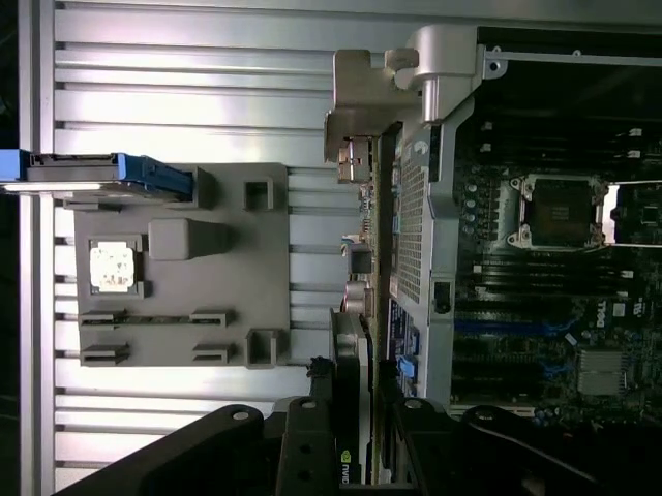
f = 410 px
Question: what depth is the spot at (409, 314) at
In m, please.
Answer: It's about 0.317 metres away.

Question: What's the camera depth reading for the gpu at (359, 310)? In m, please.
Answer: Looks like 0.153 metres.

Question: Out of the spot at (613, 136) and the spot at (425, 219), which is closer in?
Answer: The spot at (425, 219), I think.

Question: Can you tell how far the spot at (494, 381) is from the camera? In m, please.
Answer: 0.411 metres, roughly.

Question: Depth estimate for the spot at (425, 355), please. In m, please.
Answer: I'd estimate 0.262 metres.

